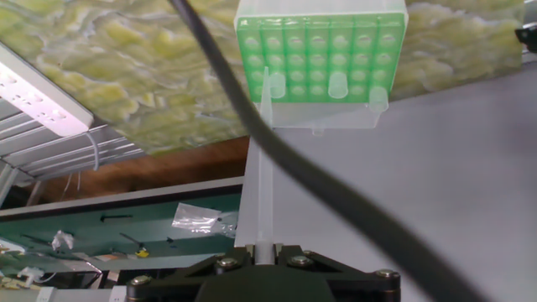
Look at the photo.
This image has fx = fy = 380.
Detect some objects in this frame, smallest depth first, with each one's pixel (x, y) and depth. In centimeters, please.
green pipette tip rack: [335, 58], 29.1 cm
white power strip: [22, 85], 52.6 cm
clear plastic bag: [198, 220], 119.7 cm

